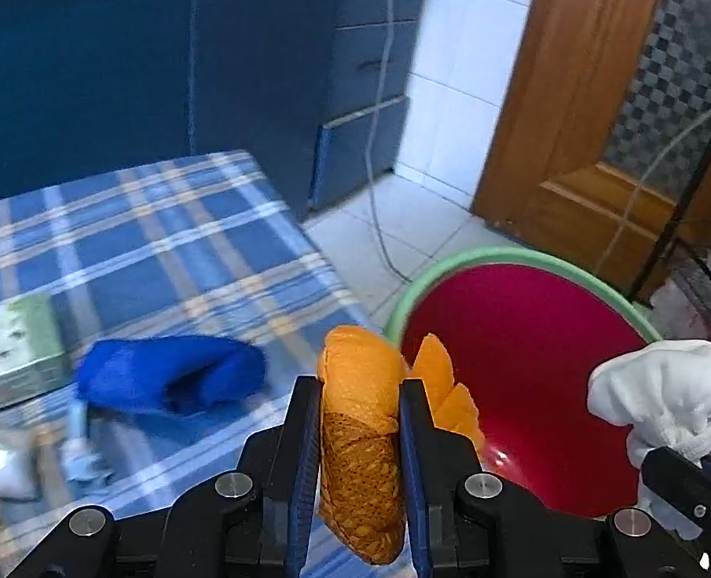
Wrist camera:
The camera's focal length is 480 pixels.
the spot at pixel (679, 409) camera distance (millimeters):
162
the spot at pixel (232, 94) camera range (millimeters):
808
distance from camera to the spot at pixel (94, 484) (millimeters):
192
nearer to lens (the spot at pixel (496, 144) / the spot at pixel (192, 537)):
spot at pixel (192, 537)
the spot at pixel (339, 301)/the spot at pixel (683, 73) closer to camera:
spot at pixel (339, 301)
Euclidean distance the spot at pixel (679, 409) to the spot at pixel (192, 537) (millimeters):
186
